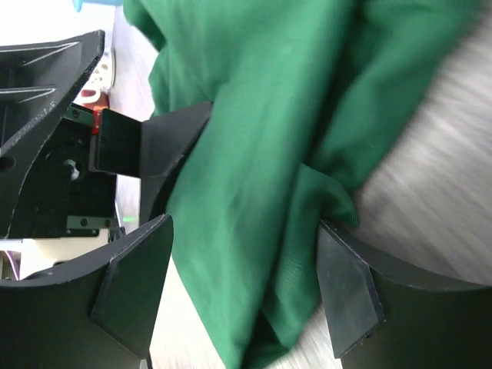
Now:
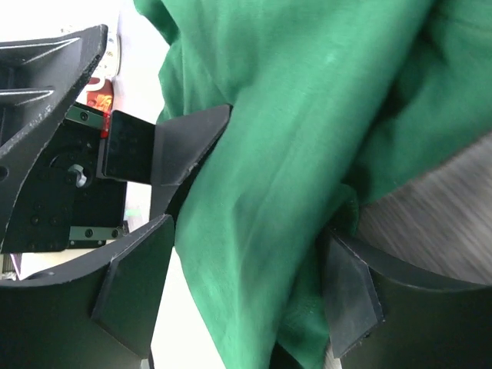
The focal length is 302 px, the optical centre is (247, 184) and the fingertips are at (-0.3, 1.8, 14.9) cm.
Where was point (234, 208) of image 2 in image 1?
[218, 196]
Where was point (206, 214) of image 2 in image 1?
[192, 202]
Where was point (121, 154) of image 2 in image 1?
[111, 149]
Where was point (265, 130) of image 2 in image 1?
[240, 122]
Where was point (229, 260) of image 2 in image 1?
[214, 240]
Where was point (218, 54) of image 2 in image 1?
[198, 55]
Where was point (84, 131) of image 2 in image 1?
[75, 127]
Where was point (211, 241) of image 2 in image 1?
[197, 225]
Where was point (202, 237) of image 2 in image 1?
[189, 222]
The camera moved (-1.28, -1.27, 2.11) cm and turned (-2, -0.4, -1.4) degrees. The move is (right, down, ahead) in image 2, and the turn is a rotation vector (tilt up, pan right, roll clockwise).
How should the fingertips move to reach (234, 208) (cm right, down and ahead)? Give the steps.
In image 1: (218, 196)
Lens distortion: small
With the camera's turn undone = (218, 196) rotated by (2, 0.4, 1.4) degrees = (220, 185)
Shift in y = 185 - 208 = -23 px
Pixels from centre = 185 - 184 = 1 px
Depth = (focal length * move down - pixels from centre * move ahead) / shift = (302 * (-1.27) - 1 * 2.11) / (-23) = (-383.54 - 2.11) / (-23) = -385.65 / (-23) = 16.8 cm
Right of the camera = (x - centre x) * depth / focal length = (234 - 247) * 16.8 / 302 = -0.7 cm
Down from the camera = (y - centre y) * depth / focal length = (208 - 184) * 16.8 / 302 = 1.3 cm
From the fingertips = (right, down, depth) - fingertips = (-0.7, 1.3, 16.8) - (-0.3, 1.8, 14.9) = (-0.4, -0.5, 1.9) cm
Between the fingers? no
